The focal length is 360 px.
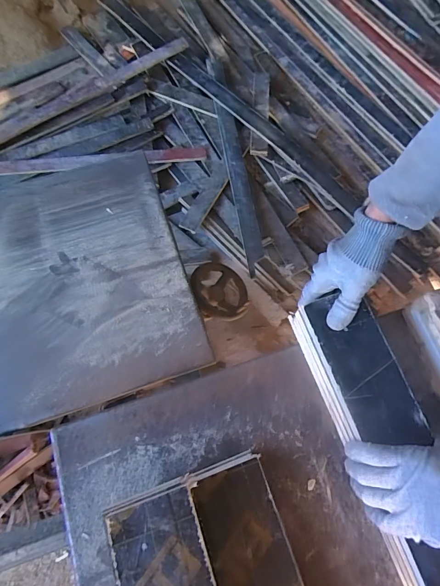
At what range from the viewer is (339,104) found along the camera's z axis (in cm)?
166.2

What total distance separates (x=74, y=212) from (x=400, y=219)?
47.1 centimetres

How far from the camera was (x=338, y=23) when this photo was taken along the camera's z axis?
181.3 cm

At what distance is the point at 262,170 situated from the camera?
144.1 cm

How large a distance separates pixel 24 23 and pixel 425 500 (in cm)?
207.0

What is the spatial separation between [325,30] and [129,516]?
219.8cm

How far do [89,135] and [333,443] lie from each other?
1386 mm

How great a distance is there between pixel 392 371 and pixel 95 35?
194.3 cm

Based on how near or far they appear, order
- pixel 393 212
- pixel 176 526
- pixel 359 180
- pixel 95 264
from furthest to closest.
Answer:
pixel 359 180 → pixel 95 264 → pixel 393 212 → pixel 176 526

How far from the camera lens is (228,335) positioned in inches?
40.31

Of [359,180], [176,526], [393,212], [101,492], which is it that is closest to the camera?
[176,526]

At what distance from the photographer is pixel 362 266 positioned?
0.415 meters

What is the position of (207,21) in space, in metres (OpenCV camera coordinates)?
(-0.059, -1.315, 1.753)

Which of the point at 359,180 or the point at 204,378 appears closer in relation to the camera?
the point at 204,378

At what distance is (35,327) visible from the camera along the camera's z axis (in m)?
0.518

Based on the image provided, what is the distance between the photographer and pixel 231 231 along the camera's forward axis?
51.58 inches

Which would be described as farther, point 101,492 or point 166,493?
point 101,492

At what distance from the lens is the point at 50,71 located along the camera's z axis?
1608 millimetres

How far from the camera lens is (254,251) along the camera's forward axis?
1269 mm

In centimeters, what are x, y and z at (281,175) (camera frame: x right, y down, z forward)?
(24.0, -45.8, 141.1)

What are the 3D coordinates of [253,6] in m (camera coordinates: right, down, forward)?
(0.173, -1.474, 1.864)

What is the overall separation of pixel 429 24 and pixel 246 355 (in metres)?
1.946

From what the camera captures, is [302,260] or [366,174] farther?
[366,174]
